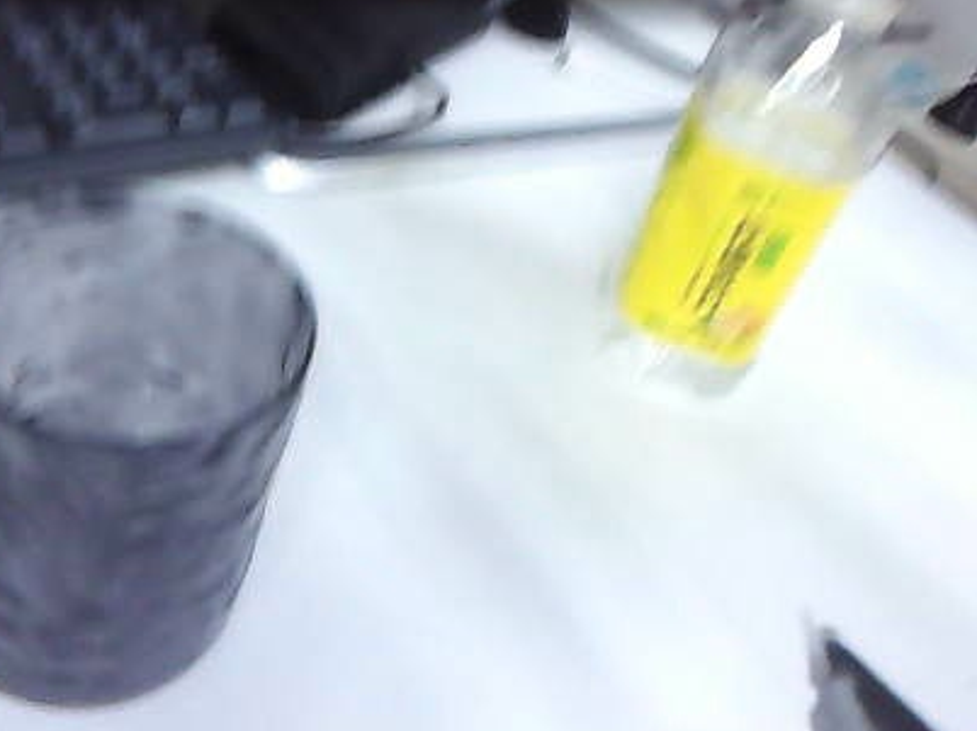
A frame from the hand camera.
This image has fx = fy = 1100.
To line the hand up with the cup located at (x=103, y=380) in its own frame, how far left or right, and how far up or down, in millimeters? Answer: left by 74 millimeters and down by 57 millimeters
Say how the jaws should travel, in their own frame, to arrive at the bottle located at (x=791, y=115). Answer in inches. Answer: right by 3.8 inches, down by 1.8 inches and forward by 9.7 inches
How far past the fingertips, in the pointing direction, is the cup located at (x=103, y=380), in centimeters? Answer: 12.5 centimeters
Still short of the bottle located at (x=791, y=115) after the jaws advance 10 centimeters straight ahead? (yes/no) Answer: yes
